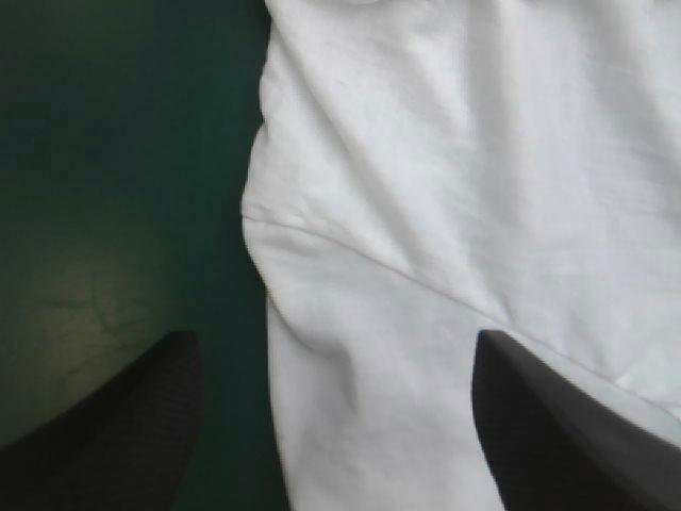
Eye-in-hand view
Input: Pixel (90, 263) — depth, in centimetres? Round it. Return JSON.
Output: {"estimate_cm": 19}
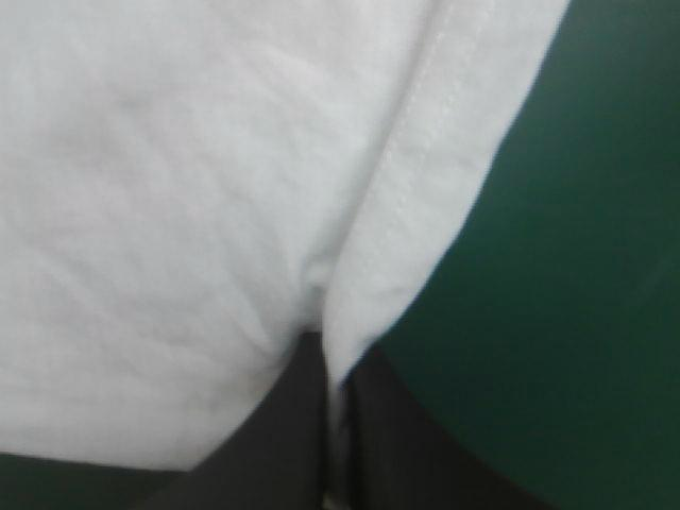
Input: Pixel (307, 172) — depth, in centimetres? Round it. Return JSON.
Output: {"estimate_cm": 10}
